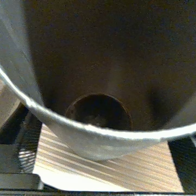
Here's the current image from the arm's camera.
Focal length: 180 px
Query: depth of the point at x=79, y=182
Result: About 13.6 cm.
Query: What's the depth of the point at x=163, y=153 in this frame?
Result: About 15.5 cm.
Query: How far from the camera would you say the point at x=71, y=164 is?
Result: About 14.1 cm.
Query: i need the depth for the point at x=45, y=160
Result: About 14.0 cm.
